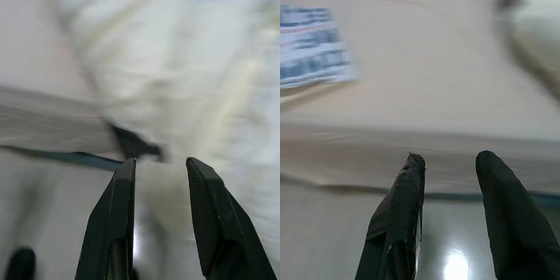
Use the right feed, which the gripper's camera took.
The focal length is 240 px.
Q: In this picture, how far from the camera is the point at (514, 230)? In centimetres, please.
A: It's roughly 6.3cm from the lens.
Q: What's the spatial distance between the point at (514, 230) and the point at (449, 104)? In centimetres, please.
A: About 32.9cm, straight-line.
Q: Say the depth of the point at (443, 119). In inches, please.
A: I'd say 14.7in.
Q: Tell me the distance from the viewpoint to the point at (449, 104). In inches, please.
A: 15.0in.
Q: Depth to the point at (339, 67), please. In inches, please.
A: 17.0in.
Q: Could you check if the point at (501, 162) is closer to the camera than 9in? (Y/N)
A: Y
